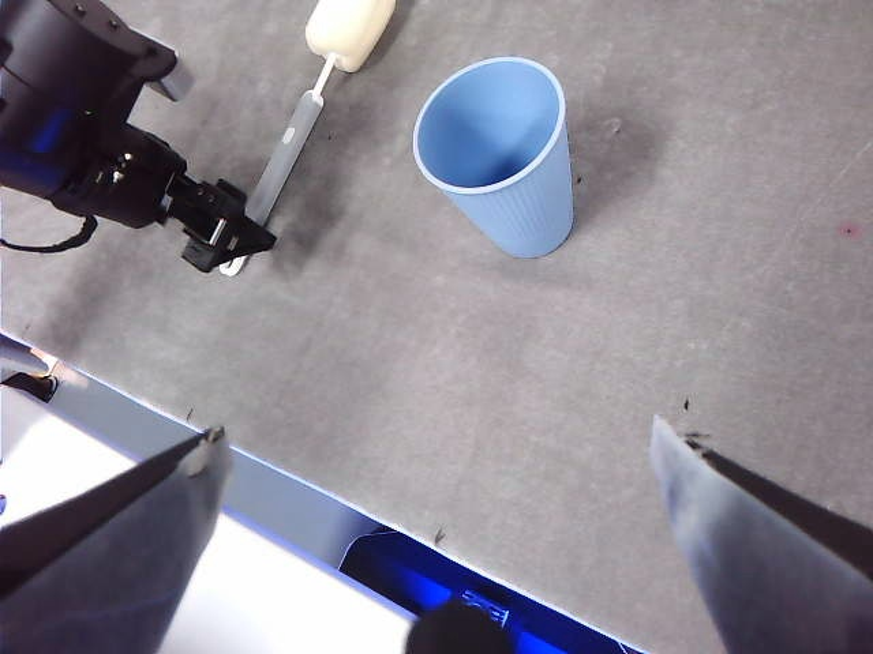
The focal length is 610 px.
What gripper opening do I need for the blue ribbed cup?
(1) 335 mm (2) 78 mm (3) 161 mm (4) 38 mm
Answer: 2
